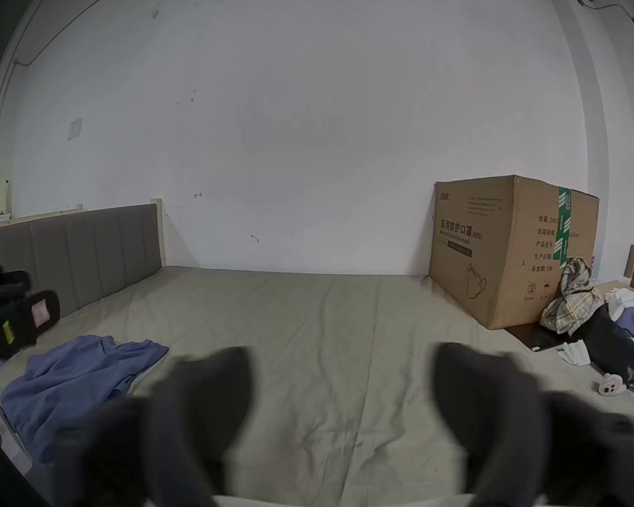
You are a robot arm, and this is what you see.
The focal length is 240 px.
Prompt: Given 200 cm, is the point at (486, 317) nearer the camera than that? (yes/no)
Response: yes

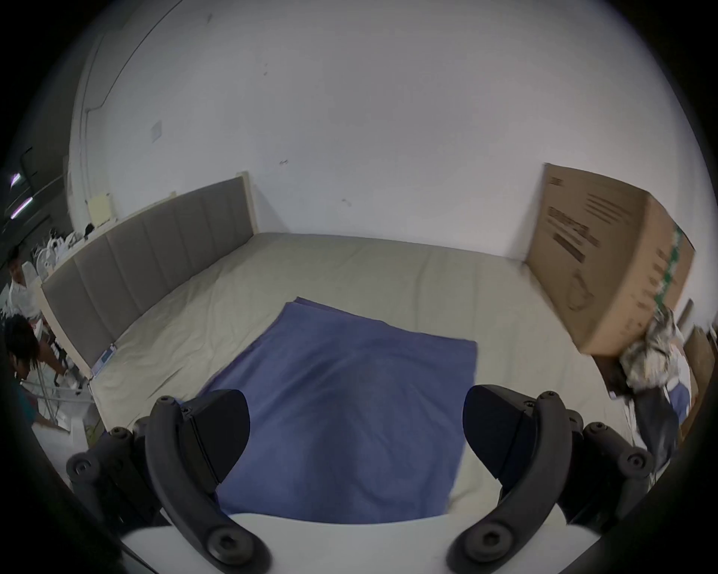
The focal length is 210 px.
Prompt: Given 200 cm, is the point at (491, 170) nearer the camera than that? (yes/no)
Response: yes

